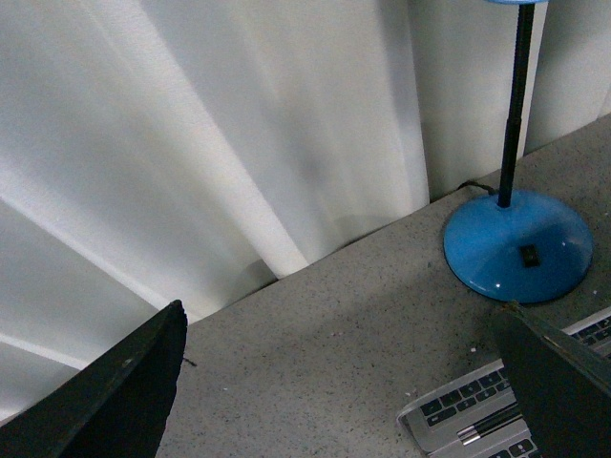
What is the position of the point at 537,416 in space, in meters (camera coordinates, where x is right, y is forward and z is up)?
(0.052, 0.084, -0.041)

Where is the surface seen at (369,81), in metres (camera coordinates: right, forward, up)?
(0.058, 0.337, 0.136)

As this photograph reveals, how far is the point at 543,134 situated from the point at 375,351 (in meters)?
0.350

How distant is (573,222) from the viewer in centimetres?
38.6

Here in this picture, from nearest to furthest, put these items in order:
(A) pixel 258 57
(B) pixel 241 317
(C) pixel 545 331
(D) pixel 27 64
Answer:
1. (C) pixel 545 331
2. (D) pixel 27 64
3. (A) pixel 258 57
4. (B) pixel 241 317

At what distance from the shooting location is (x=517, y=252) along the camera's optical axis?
14.81 inches

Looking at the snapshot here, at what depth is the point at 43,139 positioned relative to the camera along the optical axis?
278 millimetres

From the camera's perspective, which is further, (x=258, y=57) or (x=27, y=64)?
(x=258, y=57)

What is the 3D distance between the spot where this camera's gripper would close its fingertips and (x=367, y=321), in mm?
323

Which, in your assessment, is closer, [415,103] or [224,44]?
[224,44]

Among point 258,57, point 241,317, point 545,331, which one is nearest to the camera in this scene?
point 545,331

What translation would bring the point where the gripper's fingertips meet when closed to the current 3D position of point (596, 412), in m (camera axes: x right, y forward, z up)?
(0.045, -0.032, -0.011)

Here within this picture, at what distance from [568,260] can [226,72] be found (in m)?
0.356

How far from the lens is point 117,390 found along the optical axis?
0.220 ft

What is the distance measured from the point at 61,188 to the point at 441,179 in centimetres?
42.9

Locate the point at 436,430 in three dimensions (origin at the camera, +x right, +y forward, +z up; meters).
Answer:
(0.114, 0.326, -0.169)

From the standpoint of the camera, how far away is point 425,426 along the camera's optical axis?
0.331m

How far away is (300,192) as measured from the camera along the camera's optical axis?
410mm

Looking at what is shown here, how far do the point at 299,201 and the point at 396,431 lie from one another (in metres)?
0.241

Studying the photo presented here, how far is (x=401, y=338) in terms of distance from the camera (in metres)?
0.387

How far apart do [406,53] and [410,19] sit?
0.087 ft

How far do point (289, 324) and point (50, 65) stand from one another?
1.067 ft

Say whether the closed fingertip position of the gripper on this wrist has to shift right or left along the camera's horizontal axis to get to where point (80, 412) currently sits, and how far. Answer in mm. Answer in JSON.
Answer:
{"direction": "left", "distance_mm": 45}

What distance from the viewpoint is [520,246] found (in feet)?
1.215

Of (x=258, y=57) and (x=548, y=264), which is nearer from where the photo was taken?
(x=258, y=57)

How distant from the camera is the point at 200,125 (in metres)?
0.297

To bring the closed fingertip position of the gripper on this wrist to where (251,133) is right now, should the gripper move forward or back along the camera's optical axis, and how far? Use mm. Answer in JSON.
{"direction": "forward", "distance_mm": 227}
